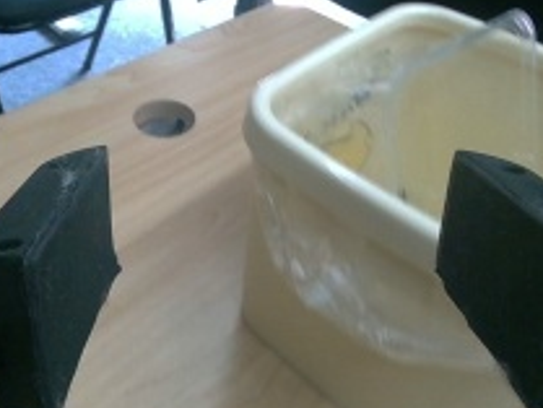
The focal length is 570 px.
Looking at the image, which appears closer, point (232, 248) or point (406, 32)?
point (406, 32)

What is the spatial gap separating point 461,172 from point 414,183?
28.5 cm

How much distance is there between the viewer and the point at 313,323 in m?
0.274

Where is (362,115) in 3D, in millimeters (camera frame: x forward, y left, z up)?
(322, -51, 50)

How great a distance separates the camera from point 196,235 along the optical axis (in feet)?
1.207

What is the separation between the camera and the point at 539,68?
0.293m

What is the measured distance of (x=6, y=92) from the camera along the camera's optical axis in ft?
4.498

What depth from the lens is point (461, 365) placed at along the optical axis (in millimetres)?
206

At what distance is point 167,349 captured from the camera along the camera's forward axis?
30.9cm

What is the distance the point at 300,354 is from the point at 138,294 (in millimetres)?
100

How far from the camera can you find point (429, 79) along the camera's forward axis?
1.092ft

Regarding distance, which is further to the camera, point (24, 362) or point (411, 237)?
point (411, 237)

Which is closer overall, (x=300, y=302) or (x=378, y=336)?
(x=378, y=336)

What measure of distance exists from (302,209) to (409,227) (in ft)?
0.149

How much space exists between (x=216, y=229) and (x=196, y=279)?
0.139 feet

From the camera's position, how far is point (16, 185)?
37.8 cm

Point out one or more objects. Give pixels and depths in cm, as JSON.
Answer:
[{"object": "tub", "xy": [404, 289], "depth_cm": 21.2}]

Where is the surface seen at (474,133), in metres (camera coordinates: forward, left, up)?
(0.335, -0.117, 0.041)
